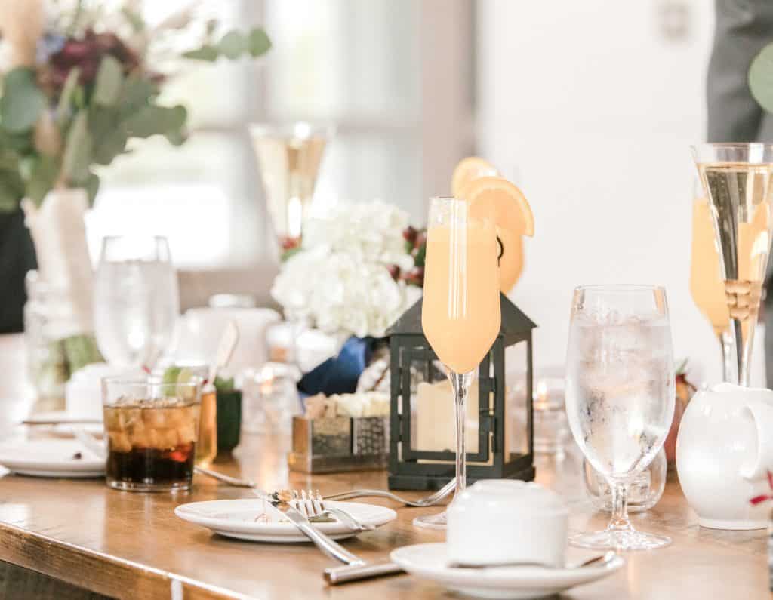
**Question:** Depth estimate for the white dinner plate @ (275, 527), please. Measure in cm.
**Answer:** Maybe 125.5 cm.

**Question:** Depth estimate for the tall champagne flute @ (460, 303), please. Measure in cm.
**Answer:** Maybe 136.1 cm.

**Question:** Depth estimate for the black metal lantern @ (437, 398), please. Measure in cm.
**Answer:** Maybe 151.4 cm.

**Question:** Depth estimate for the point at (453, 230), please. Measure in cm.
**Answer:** Maybe 135.6 cm.

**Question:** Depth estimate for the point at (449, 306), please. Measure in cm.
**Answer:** Maybe 136.3 cm.

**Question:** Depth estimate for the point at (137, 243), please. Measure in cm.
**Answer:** Maybe 190.9 cm.

